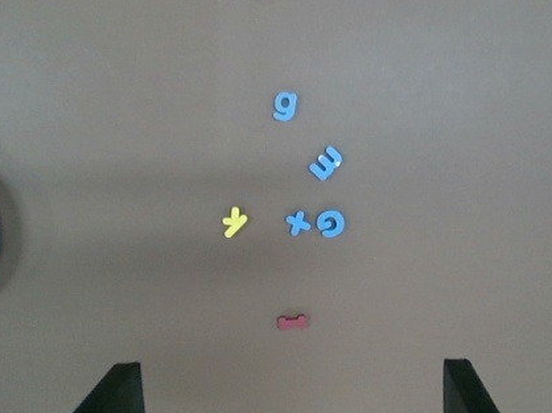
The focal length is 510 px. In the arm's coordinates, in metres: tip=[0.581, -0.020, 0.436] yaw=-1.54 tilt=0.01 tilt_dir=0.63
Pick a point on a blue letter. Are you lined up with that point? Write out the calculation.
Blue letter: at (330, 161)
Where the gripper would land: (315, 193)
Offset right in the image: about 0.018 m
Offset up in the image: about 0.037 m
Image right, in the arm's axes = (cos(yaw), sin(yaw)) = (cos(-1.54), sin(-1.54)) = (0.031, -1.000)
Image up, in the arm's axes = (-sin(yaw), cos(yaw)) = (1.000, 0.031)
Move = offset right * image right + offset up * image up = 0.018 * (0.031, -1.000) + 0.037 * (1.000, 0.031) = (0.038, -0.017) m
New position = tip + move = (0.581, -0.020) + (0.038, -0.017) = (0.619, -0.037) m
Length of the move = sqrt(0.038^2 + (-0.017)^2) = 0.042 m
Lined up (within 0.02 m)? 0.042 >= 0.02, so no
